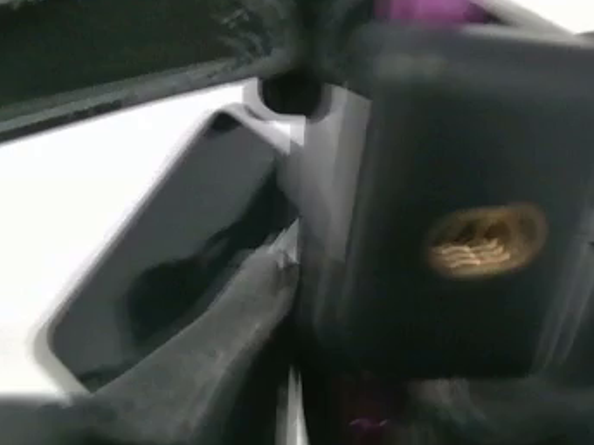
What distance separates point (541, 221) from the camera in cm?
7.0

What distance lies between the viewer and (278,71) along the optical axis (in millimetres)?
136

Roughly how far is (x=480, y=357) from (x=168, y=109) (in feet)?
1.049

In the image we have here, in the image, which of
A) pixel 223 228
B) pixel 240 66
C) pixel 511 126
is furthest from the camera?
pixel 223 228

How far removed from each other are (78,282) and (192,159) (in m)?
0.081

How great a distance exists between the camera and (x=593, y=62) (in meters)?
0.067

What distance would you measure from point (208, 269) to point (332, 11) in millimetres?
224

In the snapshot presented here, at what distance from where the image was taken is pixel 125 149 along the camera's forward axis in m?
0.380

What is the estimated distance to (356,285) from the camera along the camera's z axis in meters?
0.074

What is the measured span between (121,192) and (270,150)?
0.081 m

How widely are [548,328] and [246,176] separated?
0.276 meters

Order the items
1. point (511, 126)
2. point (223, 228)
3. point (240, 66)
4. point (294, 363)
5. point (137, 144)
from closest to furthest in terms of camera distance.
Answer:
point (511, 126), point (294, 363), point (240, 66), point (223, 228), point (137, 144)

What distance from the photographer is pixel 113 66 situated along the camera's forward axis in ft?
0.458

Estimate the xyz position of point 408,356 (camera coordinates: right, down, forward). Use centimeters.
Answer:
(1.2, 1.4, 7.7)

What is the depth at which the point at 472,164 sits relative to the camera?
68 mm

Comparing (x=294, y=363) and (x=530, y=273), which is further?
(x=294, y=363)

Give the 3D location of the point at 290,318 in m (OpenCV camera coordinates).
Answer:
(-0.001, 0.014, 0.111)

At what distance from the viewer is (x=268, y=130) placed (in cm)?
34.9

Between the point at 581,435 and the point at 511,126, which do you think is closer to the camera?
the point at 581,435

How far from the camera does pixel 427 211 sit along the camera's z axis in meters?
0.070

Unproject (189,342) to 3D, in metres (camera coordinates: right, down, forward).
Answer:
(-0.014, 0.015, 0.099)

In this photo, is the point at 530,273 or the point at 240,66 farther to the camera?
the point at 240,66

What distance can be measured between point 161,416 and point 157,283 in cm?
28.0
